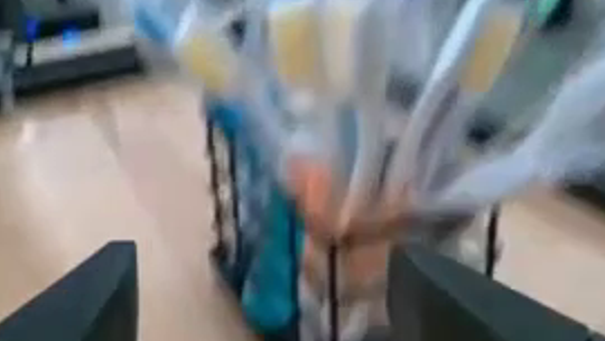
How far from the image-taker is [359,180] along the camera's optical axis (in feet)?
0.829

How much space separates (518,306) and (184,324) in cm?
30.3

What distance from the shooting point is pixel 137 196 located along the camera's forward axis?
49.7cm

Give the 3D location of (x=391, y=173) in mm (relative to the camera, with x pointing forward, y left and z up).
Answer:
(261, -30, -1)

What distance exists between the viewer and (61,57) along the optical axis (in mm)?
758

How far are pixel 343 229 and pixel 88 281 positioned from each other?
0.177 m

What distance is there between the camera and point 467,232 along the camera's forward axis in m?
0.296

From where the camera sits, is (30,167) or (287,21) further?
(30,167)

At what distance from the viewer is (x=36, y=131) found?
611 mm

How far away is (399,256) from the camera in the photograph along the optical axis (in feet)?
0.341

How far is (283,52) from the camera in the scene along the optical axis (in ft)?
0.826

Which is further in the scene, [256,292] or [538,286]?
[538,286]

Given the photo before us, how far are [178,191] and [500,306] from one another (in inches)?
16.86

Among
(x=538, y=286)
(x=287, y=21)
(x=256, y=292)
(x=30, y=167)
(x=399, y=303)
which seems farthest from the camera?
(x=30, y=167)

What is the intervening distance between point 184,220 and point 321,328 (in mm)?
195

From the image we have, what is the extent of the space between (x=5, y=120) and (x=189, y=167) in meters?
0.222

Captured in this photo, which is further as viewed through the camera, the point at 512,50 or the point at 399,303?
the point at 512,50

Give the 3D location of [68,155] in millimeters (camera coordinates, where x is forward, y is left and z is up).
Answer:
(565, 188, 12)

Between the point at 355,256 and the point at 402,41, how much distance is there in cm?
7.7

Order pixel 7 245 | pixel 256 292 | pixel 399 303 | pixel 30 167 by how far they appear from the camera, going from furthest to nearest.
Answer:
pixel 30 167 → pixel 7 245 → pixel 256 292 → pixel 399 303

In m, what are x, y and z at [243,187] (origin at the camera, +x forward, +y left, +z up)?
(0.350, 0.029, -0.008)

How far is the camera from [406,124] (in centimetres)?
26.0

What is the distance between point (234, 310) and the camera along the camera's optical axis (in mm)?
379
